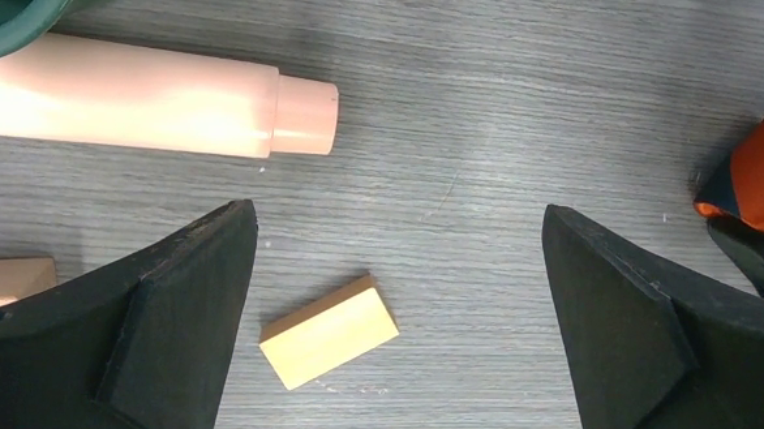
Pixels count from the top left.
Straight-line range from the fingertips to the wooden block at pixel 343,325: 9.1 centimeters.
Along the tool axis, the peach cylinder at pixel 74,90 sits beyond the tool tip by 3.6 centimeters.
Lining my fingers up with the peach cylinder at pixel 74,90 takes a sideways move of 9.4 centimeters left.
